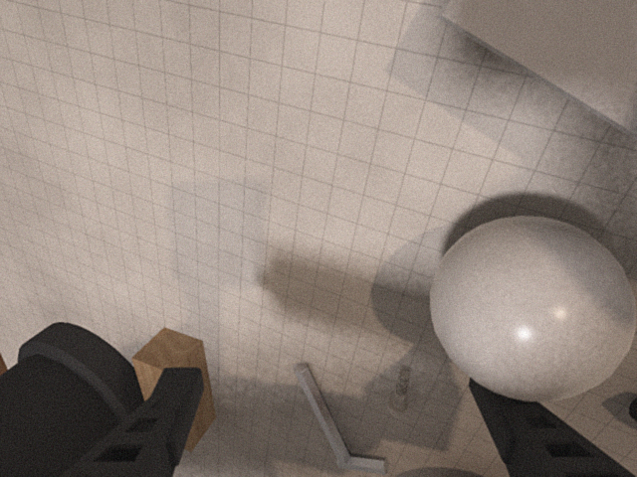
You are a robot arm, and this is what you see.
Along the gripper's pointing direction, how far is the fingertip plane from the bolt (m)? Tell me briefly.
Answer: 0.027 m ahead.
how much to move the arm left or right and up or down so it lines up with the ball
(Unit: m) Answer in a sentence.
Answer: Adjust 0.036 m right and 0.037 m up.
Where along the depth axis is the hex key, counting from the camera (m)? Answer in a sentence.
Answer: The depth is 0.179 m.
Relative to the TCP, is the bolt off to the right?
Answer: Yes
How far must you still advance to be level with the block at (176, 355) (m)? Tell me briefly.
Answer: 0.061 m in the pointing direction.
